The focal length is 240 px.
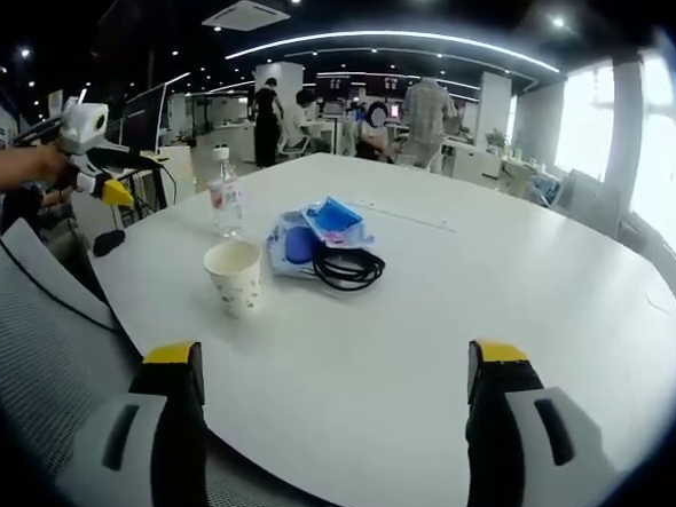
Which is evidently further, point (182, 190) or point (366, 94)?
point (366, 94)

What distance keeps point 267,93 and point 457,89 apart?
4224 mm

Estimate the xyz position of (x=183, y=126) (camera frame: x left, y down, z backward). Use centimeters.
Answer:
(384.3, -312.4, -450.9)

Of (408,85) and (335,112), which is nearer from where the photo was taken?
(408,85)

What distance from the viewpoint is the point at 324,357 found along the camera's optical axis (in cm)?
25.2

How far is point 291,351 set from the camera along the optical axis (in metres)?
0.256

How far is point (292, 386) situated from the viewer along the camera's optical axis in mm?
219

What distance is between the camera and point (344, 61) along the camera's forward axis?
14.645 feet

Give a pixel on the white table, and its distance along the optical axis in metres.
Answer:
[513, 315], 0.300 metres

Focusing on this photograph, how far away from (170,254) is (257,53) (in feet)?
20.410

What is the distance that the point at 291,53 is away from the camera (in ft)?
13.860

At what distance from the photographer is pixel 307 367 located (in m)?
0.239

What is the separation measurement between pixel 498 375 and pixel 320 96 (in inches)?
161.00

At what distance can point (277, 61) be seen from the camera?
4.481 m

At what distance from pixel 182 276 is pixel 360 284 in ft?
0.958

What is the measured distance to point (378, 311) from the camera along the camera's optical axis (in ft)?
1.039

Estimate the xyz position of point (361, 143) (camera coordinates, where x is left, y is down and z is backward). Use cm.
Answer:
(-25.4, -116.3, -237.0)

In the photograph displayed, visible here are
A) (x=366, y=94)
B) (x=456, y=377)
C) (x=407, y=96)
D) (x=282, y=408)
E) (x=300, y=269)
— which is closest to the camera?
(x=282, y=408)
